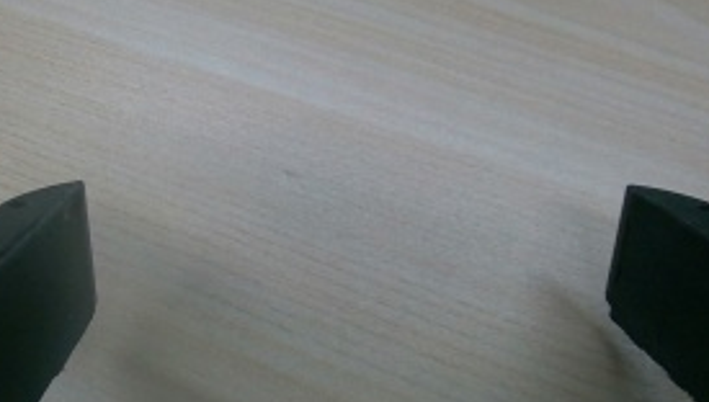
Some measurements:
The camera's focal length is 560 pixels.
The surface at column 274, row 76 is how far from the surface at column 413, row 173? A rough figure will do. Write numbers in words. Four centimetres
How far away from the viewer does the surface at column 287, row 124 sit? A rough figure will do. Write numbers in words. Twelve centimetres
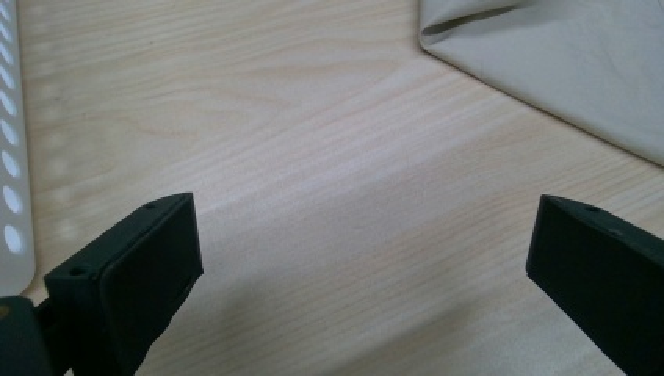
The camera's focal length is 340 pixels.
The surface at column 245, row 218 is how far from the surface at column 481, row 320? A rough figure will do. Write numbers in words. Nine centimetres
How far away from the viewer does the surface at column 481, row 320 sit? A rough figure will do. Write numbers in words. Eleven centimetres
